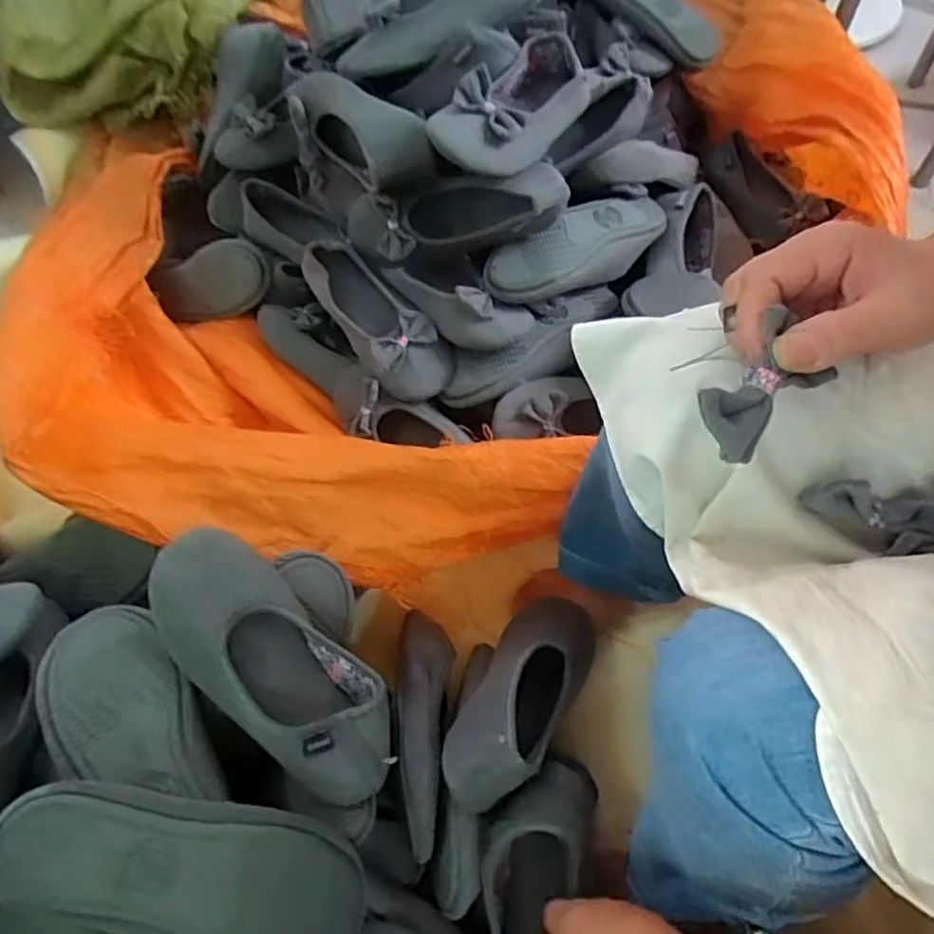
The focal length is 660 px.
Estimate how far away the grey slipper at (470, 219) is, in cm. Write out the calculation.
Edges: (347, 233), (569, 197)
True size across the view ≈ 24.5 cm
Apparent size = √((569 - 347)² + (233 - 197)²) = 225 px
Depth = focal length · true size / apparent size = 660 · 24.5 / 225 = 71.9 cm
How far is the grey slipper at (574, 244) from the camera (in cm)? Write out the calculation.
Edges: (483, 274), (666, 224)
True size across the view ≈ 21.8 cm
Apparent size = √((666 - 483)² + (274 - 224)²) = 190 px
Depth = focal length · true size / apparent size = 660 · 21.8 / 190 = 75.7 cm
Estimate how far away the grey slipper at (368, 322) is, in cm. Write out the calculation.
Edges: (304, 250), (444, 389)
True size across the view ≈ 23.1 cm
Apparent size = √((444 - 304)² + (389 - 250)²) = 197 px
Depth = focal length · true size / apparent size = 660 · 23.1 / 197 = 77.4 cm
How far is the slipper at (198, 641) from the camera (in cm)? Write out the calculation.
Edges: (158, 553), (385, 781)
True size across the view ≈ 24.7 cm
Apparent size = √((385 - 158)² + (781 - 553)²) = 322 px
Depth = focal length · true size / apparent size = 660 · 24.7 / 322 = 50.6 cm
